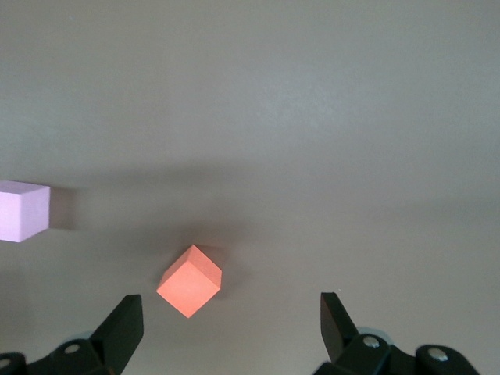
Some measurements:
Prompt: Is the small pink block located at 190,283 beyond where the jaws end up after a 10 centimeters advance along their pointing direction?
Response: yes

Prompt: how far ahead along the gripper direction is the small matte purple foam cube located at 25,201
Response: 22.1 centimeters ahead.

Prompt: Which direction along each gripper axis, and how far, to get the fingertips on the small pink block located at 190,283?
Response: Go 6.8 centimeters to the left, 9.1 centimeters down and 22.4 centimeters forward.

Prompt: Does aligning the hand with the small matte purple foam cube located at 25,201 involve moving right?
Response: no

